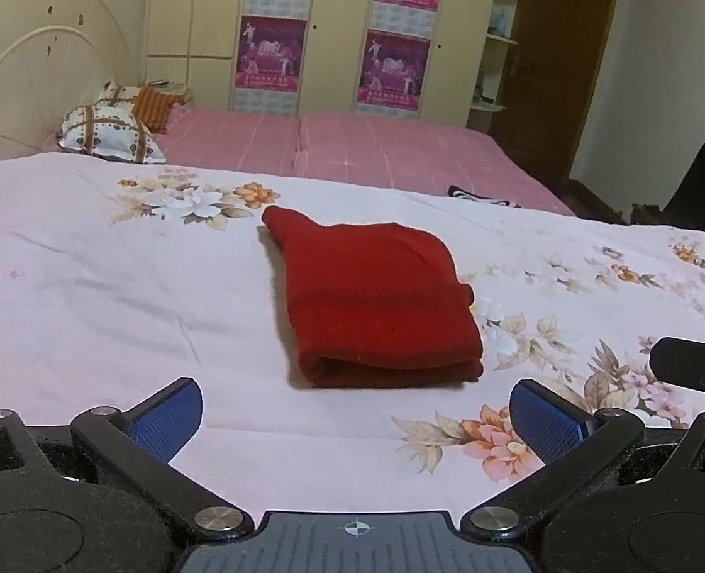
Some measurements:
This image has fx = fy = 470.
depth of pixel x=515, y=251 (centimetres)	69.1
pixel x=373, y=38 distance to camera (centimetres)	259.2
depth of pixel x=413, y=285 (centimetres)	48.0
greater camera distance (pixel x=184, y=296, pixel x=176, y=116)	pixel x=176, y=116
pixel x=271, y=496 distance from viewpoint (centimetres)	29.2
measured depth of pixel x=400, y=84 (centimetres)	277.2
